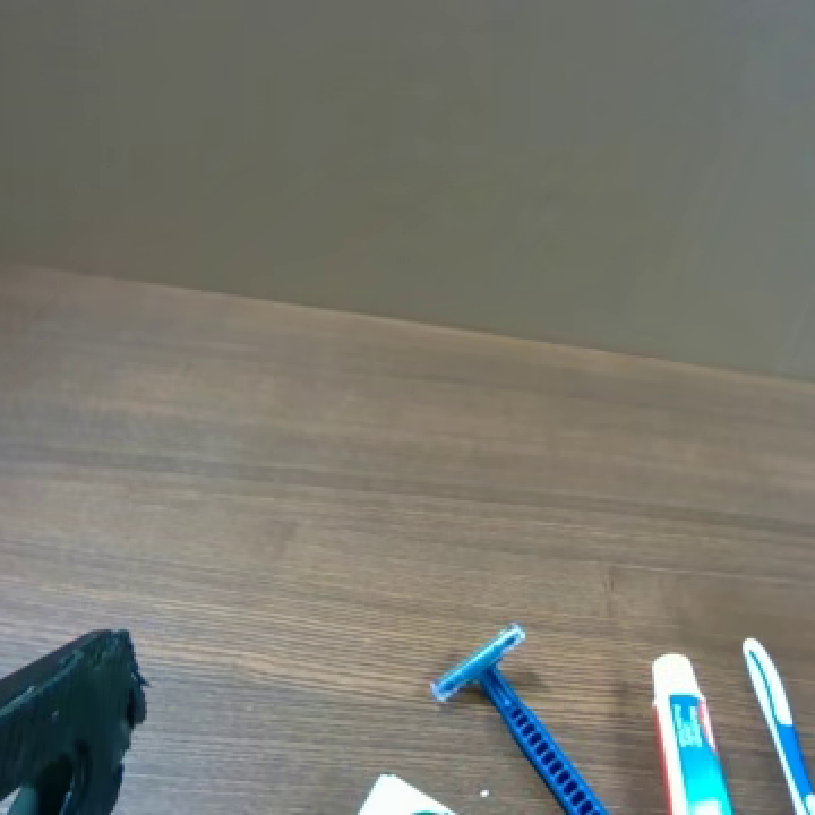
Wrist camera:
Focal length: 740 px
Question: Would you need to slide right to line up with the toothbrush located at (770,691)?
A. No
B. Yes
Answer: B

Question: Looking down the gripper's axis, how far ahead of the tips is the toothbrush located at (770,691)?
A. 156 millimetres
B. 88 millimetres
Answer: A

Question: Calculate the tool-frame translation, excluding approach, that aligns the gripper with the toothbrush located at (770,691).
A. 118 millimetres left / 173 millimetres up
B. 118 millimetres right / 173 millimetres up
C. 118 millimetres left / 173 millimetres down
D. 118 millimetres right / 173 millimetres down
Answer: D

